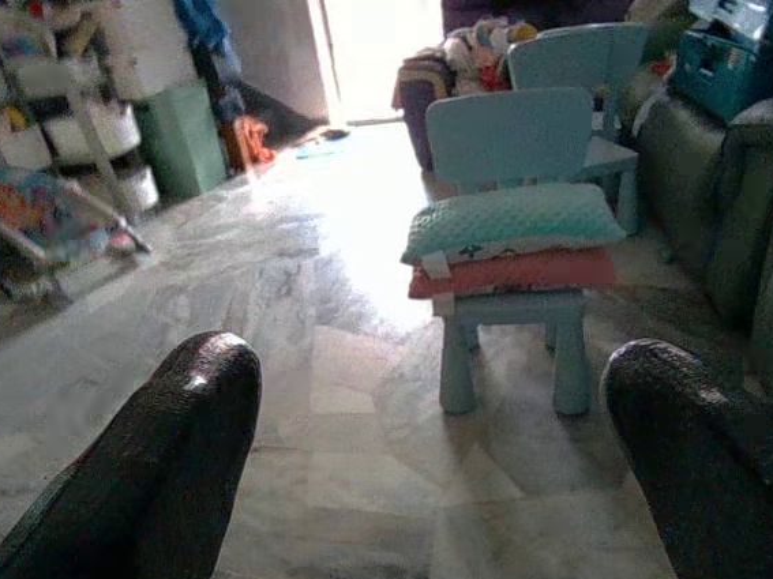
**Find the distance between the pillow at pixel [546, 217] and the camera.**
110.8 centimetres

